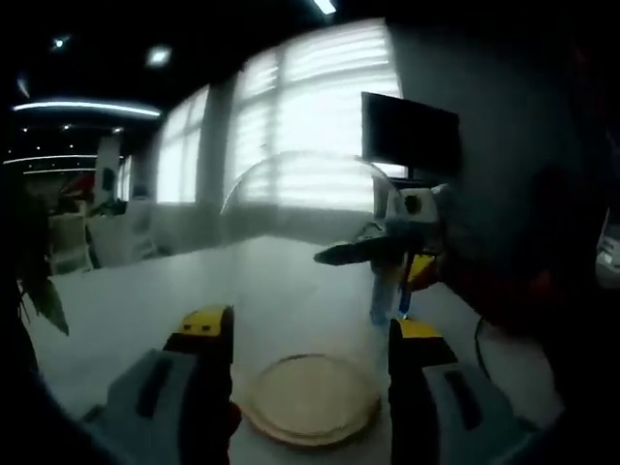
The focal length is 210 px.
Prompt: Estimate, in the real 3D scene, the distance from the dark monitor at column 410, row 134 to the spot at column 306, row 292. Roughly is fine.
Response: Somewhere around 93 cm.

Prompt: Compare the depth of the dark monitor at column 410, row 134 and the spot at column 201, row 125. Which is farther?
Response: The spot at column 201, row 125 is more distant.

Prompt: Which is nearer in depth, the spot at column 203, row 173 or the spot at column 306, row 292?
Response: The spot at column 306, row 292, by the look of it.

